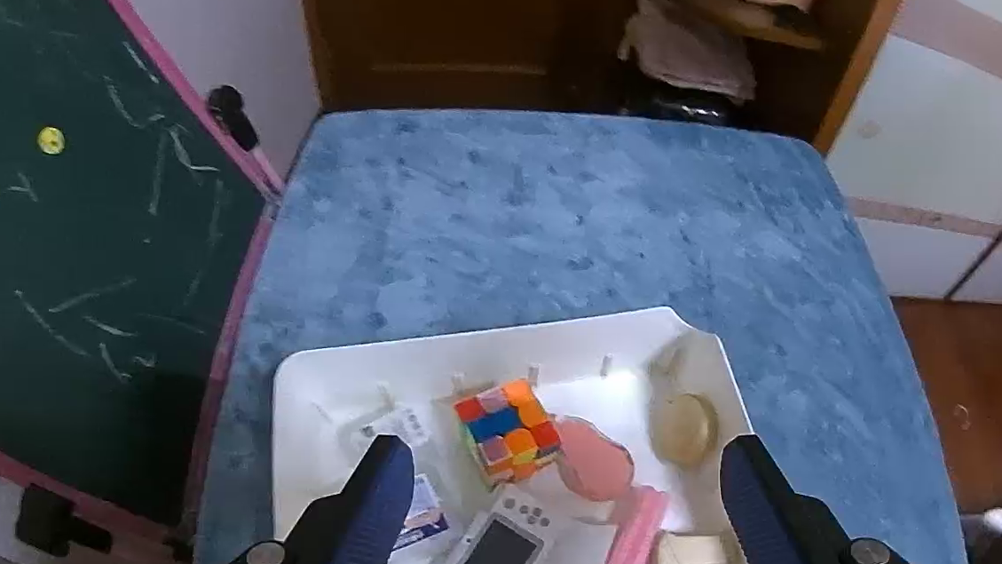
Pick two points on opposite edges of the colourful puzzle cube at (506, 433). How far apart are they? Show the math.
Real span ≈ 5.8 cm
Endpoints: (470, 448), (550, 417)
Span in pixels = √((550 − 470)² + (448 − 417)²) = 86 px
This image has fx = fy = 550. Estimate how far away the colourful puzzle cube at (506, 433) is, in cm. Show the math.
Depth = focal length × real span / span in pixels = 550 × 5.8 / 86 = 37.1 cm
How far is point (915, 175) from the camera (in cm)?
103.1
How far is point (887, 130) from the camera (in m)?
0.932
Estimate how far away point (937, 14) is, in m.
0.701
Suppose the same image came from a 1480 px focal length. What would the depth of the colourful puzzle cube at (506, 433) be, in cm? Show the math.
Depth = focal length × real span / span in pixels = 1480 × 5.8 / 86 = 99.8 cm
